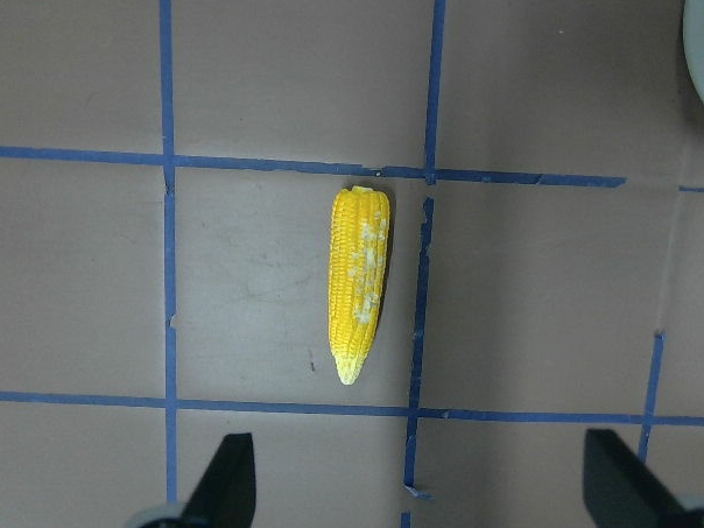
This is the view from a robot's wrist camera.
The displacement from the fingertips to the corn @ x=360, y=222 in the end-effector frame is 2.5 cm left, 4.7 cm up and 30.8 cm forward.
